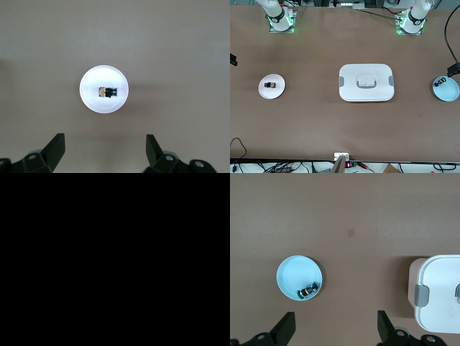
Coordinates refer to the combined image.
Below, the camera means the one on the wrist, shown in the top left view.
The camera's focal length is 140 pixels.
Input: How far away is the switch seen at x=107, y=92 from the hand's fingertips? No need to be exact. Answer in a sentence.
Output: Distance is 36 cm.
